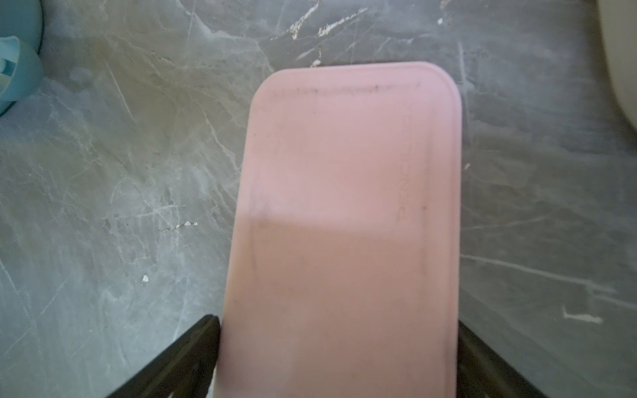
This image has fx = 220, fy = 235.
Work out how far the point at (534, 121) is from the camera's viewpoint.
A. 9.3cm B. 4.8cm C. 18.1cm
A
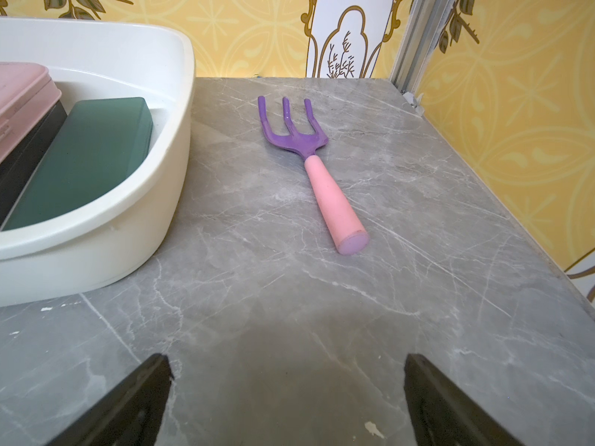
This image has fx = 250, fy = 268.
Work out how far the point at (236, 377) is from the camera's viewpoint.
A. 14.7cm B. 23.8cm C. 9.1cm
A
